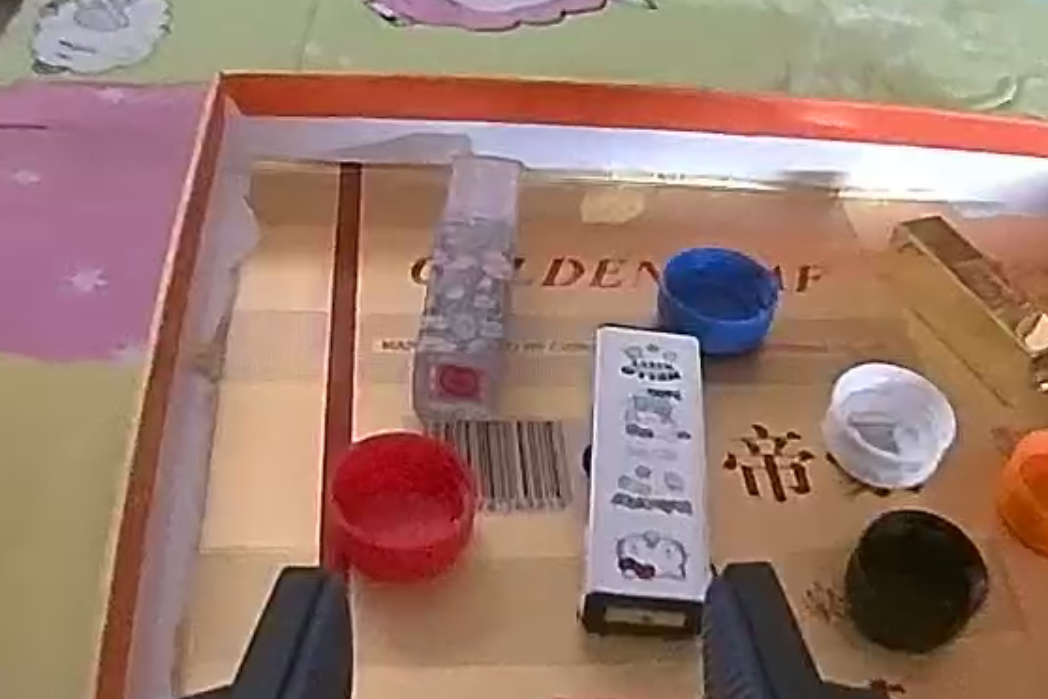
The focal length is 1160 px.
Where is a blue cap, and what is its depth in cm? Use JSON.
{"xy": [718, 294], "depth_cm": 29.5}
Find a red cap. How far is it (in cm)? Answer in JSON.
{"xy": [402, 504], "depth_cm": 23.4}
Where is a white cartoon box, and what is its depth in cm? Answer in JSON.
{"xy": [647, 476], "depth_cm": 23.8}
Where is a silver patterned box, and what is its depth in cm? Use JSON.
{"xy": [468, 275], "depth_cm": 26.9}
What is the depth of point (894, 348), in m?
0.30
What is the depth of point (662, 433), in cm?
24.8
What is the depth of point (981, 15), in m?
0.49
